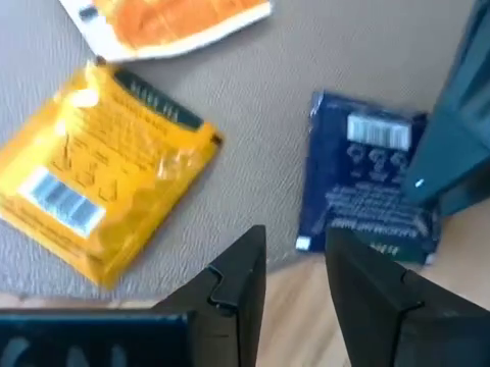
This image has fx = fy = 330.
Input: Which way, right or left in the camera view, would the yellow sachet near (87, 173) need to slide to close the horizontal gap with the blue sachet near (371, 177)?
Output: right
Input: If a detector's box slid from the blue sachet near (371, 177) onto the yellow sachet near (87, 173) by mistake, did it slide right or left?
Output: left
